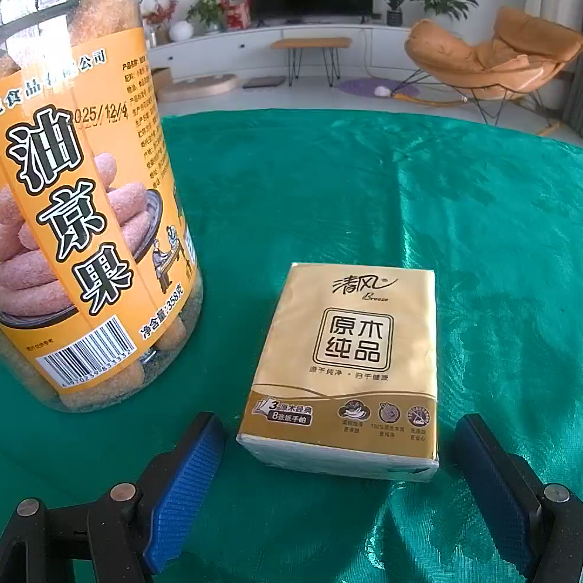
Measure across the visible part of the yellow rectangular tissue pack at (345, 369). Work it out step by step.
True span: about 5.1 cm
Edges: (259, 364), (435, 376)
Apparent span = sqrt((435 - 259)^2 + (376 - 364)^2) = 176 px
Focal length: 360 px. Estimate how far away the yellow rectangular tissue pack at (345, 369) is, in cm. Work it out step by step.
Distance from the camera = focal length * true span / apparent span = 360 * 5.1 / 176 = 10.4 cm
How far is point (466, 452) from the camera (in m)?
0.100
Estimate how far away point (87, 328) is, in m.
0.090
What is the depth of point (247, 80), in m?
2.016
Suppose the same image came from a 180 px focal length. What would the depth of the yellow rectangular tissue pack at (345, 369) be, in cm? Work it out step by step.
Distance from the camera = focal length * true span / apparent span = 180 * 5.1 / 176 = 5.2 cm
